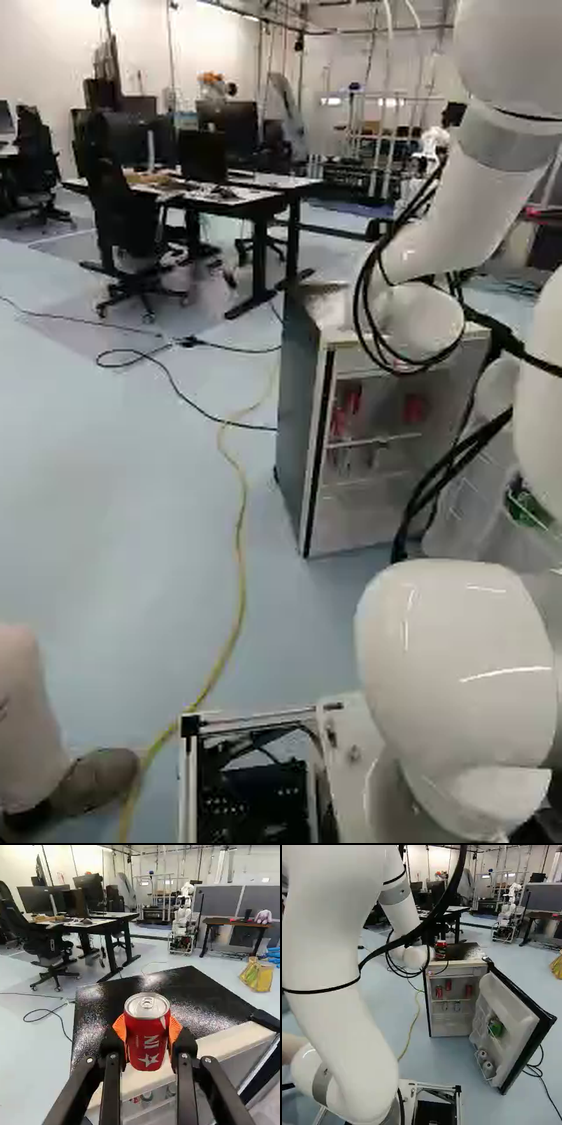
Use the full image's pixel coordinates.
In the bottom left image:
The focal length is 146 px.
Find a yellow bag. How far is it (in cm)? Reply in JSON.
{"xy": [257, 974], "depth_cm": 183.6}
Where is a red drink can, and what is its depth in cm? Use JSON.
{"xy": [148, 1043], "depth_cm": 17.5}
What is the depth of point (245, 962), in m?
2.647
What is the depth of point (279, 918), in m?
2.543
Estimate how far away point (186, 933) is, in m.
2.779
